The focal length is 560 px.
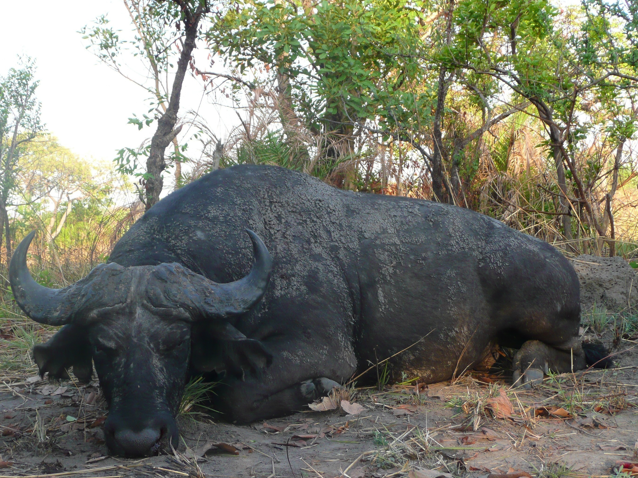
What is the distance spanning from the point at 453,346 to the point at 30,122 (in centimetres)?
786

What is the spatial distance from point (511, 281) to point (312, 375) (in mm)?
1809

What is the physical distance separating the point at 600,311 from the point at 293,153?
409 cm

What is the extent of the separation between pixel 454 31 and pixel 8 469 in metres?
7.01

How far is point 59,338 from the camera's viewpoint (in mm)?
2925

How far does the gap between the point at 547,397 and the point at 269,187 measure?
242 cm

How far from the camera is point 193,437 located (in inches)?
119

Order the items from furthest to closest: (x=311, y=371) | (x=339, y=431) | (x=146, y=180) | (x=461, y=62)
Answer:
(x=146, y=180)
(x=461, y=62)
(x=311, y=371)
(x=339, y=431)

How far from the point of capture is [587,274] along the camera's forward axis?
584 cm

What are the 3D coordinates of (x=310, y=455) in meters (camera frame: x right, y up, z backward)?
(-0.04, -1.07, -2.74)

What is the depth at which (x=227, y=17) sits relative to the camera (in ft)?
29.0

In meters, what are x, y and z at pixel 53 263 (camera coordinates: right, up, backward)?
(-3.34, -0.31, -6.90)

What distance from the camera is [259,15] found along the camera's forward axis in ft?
25.9

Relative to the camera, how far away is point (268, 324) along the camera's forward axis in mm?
3697

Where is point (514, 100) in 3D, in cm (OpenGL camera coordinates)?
(303, 215, -874)

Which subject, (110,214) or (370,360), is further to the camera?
(110,214)

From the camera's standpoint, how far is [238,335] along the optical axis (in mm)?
3098

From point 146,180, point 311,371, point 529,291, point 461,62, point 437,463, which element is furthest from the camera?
point 146,180

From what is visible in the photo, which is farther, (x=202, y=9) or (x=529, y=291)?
(x=202, y=9)

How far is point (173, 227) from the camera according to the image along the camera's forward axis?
3.62 meters

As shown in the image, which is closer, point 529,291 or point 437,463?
point 437,463

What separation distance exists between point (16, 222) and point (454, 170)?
6.33 meters

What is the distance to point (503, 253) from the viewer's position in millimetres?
4462
